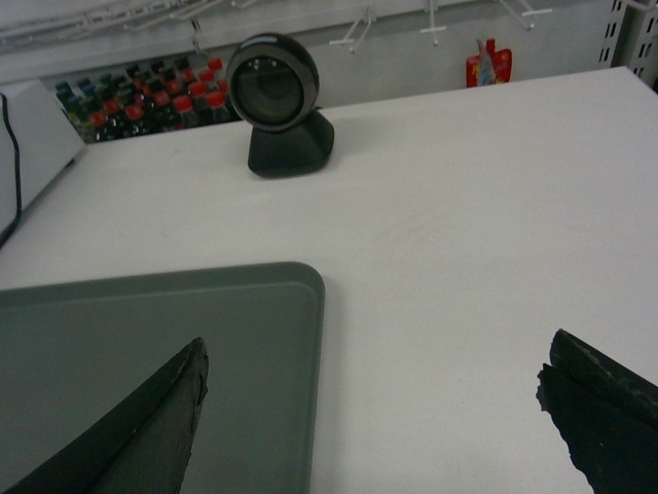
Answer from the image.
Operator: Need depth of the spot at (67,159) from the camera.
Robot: 22.6 inches
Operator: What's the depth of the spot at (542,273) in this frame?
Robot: 11.8 inches
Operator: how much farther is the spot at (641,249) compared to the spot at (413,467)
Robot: 3.1 inches
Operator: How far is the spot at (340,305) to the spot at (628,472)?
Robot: 9.4 inches
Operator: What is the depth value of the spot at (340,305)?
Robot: 12.2 inches
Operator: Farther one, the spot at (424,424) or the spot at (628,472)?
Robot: The spot at (424,424)
